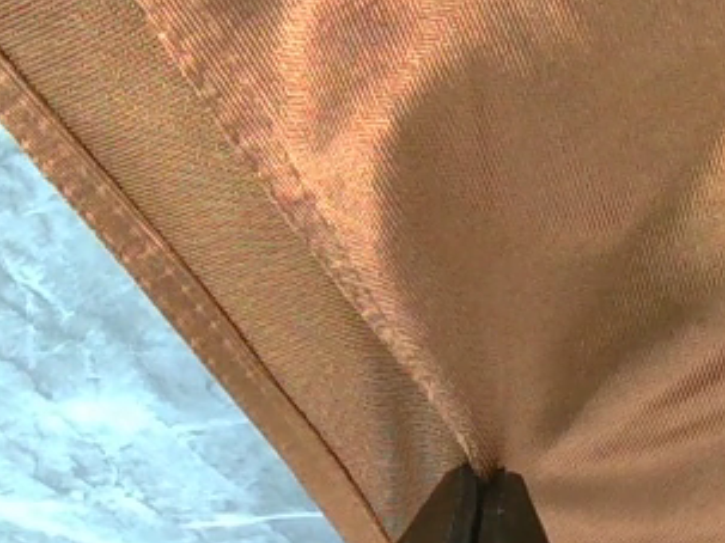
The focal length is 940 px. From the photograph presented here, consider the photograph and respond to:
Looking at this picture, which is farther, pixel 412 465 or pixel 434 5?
pixel 412 465

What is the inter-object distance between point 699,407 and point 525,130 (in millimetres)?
53

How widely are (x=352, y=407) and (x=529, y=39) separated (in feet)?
0.214

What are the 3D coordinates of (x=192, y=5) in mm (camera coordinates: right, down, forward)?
(-20, -32, 123)

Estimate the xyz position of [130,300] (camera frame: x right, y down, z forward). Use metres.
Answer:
(-0.034, 0.005, 0.149)

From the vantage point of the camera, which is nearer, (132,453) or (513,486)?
(513,486)

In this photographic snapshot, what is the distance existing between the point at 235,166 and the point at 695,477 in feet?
0.288

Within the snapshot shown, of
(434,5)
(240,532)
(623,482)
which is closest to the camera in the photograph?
(434,5)

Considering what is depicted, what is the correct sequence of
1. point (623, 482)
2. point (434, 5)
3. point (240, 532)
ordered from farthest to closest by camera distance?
point (240, 532)
point (623, 482)
point (434, 5)

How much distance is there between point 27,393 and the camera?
160 millimetres

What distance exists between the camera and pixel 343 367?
0.490ft

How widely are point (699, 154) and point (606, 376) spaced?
0.037 metres

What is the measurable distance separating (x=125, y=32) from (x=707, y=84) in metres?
0.074

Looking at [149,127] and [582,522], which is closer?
[149,127]

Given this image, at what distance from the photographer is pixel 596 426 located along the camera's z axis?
0.472ft

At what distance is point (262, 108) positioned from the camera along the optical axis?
0.128 meters

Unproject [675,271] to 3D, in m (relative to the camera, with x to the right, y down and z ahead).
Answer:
(0.045, 0.000, 0.132)

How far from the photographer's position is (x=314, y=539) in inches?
6.78

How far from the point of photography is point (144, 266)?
5.68 inches

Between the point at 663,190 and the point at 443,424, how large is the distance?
0.052 metres

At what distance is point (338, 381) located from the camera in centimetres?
15.1

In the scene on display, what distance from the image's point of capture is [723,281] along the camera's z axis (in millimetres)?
131

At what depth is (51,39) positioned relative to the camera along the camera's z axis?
128mm
